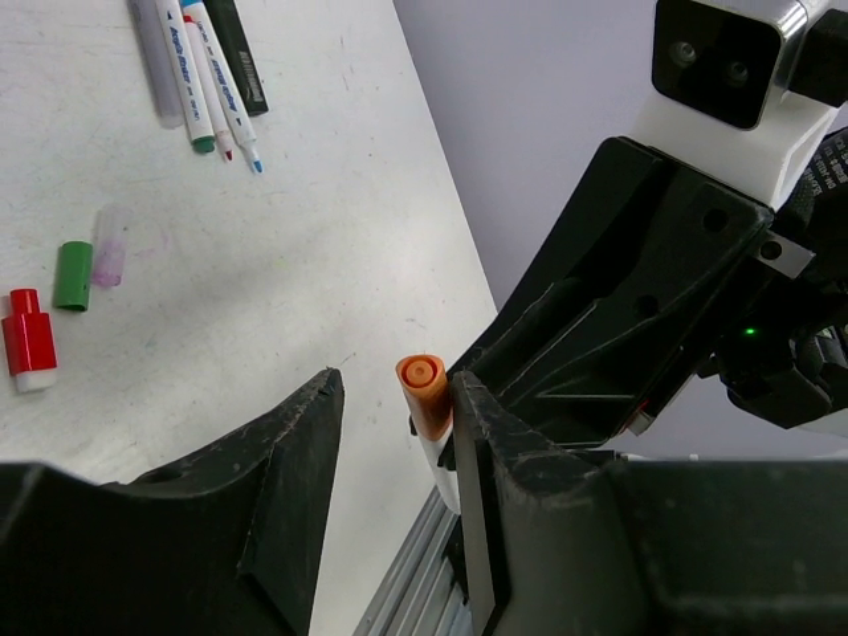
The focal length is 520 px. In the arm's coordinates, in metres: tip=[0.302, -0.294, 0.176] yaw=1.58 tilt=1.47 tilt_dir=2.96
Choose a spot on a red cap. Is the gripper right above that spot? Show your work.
Red cap: at (28, 334)
Where the gripper would land: (74, 445)
Offset right in the picture: about -0.036 m
Offset up in the picture: about 0.035 m
Picture right, in the arm's axes = (cos(yaw), sin(yaw)) = (cos(1.58), sin(1.58)) = (-0.009, 1.000)
Picture up, in the arm's axes = (-sin(yaw), cos(yaw)) = (-1.000, -0.009)
Move = offset right * picture right + offset up * picture up = -0.036 * (-0.009, 1.000) + 0.035 * (-1.000, -0.009) = (-0.035, -0.036) m
Target = tip + move = (0.302, -0.294) + (-0.035, -0.036) = (0.267, -0.330) m
Length of the move = sqrt((-0.035)^2 + (-0.036)^2) = 0.050 m
Lined up (within 0.02 m)? 0.050 >= 0.02, so no
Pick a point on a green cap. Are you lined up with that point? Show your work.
Green cap: at (74, 255)
Where the gripper would land: (74, 445)
Offset right in the picture: about -0.028 m
Offset up in the picture: about 0.078 m
Picture right, in the arm's axes = (cos(yaw), sin(yaw)) = (cos(1.58), sin(1.58)) = (-0.009, 1.000)
Picture up, in the arm's axes = (-sin(yaw), cos(yaw)) = (-1.000, -0.009)
Move = offset right * picture right + offset up * picture up = -0.028 * (-0.009, 1.000) + 0.078 * (-1.000, -0.009) = (-0.078, -0.029) m
Target = tip + move = (0.302, -0.294) + (-0.078, -0.029) = (0.224, -0.323) m
Length of the move = sqrt((-0.078)^2 + (-0.029)^2) = 0.083 m
Lined up (within 0.02 m)? 0.083 >= 0.02, so no
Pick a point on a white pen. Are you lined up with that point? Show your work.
White pen: at (216, 113)
Where the gripper would land: (74, 445)
Offset right in the picture: about 0.017 m
Offset up in the picture: about 0.210 m
Picture right, in the arm's axes = (cos(yaw), sin(yaw)) = (cos(1.58), sin(1.58)) = (-0.009, 1.000)
Picture up, in the arm's axes = (-sin(yaw), cos(yaw)) = (-1.000, -0.009)
Move = offset right * picture right + offset up * picture up = 0.017 * (-0.009, 1.000) + 0.210 * (-1.000, -0.009) = (-0.210, 0.015) m
Target = tip + move = (0.302, -0.294) + (-0.210, 0.015) = (0.092, -0.279) m
Length of the move = sqrt((-0.210)^2 + 0.015^2) = 0.211 m
Lined up (within 0.02 m)? 0.211 >= 0.02, so no
